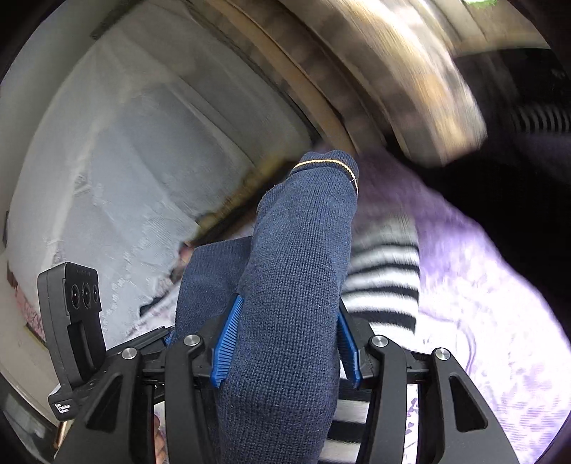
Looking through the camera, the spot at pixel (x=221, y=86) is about 52.5 cm away.
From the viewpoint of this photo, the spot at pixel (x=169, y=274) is 72.0 cm away.
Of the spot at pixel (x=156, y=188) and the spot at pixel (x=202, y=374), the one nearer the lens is the spot at pixel (x=202, y=374).
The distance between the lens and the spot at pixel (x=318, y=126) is 28.4 cm.
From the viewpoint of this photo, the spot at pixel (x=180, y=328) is 14.9 cm away.
